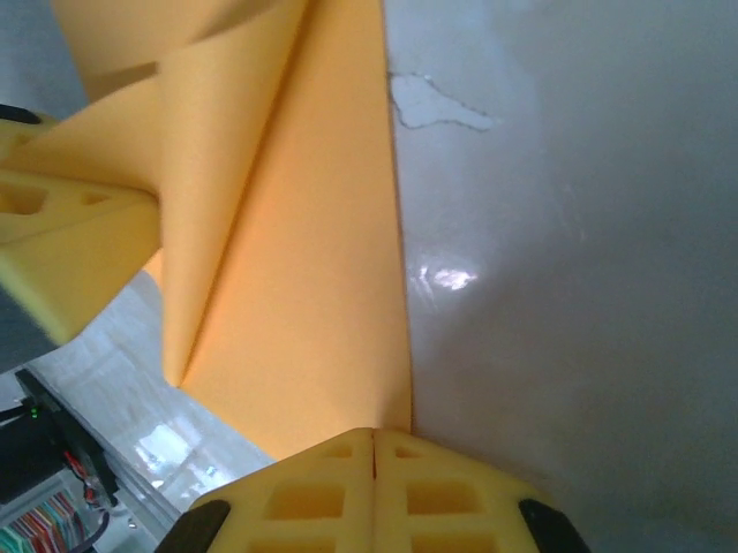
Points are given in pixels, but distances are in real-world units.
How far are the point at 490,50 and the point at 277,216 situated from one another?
5.0 cm

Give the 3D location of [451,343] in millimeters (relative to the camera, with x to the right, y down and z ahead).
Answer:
(13, 10, 74)

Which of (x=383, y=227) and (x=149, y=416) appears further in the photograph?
(x=149, y=416)

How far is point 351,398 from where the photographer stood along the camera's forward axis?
0.096m

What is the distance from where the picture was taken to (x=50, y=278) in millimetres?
96

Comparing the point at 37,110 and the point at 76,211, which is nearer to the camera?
the point at 76,211

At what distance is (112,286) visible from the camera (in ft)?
0.365

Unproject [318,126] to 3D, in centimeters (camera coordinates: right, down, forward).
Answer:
(-0.8, -2.5, 7.3)

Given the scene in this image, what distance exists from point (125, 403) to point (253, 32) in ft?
0.775

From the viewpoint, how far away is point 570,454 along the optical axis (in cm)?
6.7

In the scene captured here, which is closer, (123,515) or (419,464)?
(419,464)

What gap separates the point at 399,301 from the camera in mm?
77

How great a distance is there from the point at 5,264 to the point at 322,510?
77 millimetres

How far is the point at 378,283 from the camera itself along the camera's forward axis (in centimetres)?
7.8

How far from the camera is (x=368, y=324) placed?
84 mm

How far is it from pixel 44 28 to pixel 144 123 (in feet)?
0.218

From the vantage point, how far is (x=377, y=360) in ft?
0.283
